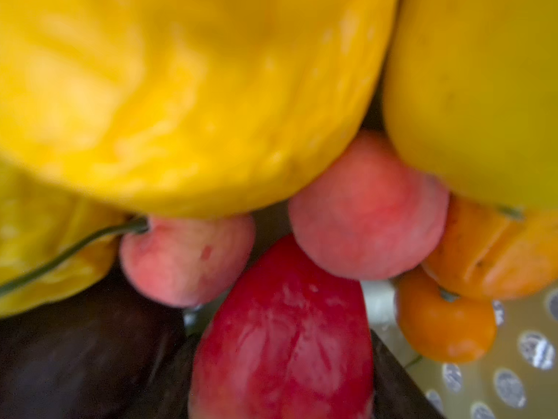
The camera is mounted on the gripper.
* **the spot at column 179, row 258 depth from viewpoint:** 0.06 m
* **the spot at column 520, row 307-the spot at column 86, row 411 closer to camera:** The spot at column 86, row 411
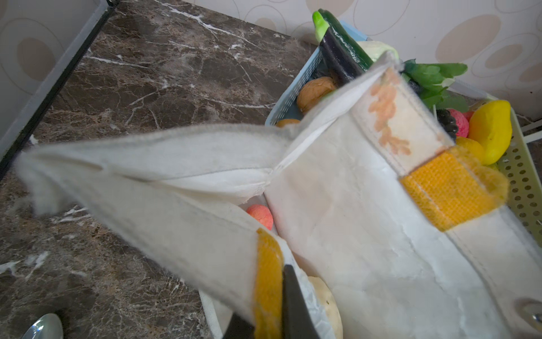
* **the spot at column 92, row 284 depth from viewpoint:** 0.21 m
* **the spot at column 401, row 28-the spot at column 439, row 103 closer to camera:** The spot at column 439, row 103
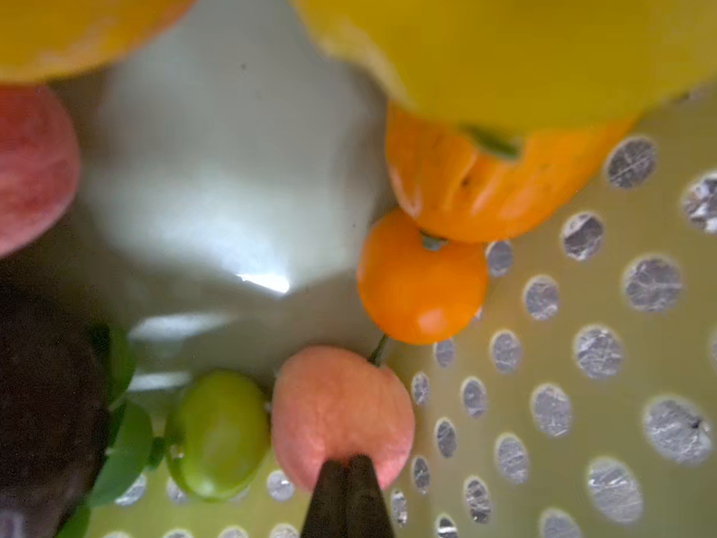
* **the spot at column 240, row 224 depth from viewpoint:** 0.10 m
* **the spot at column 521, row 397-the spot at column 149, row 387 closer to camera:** The spot at column 521, row 397
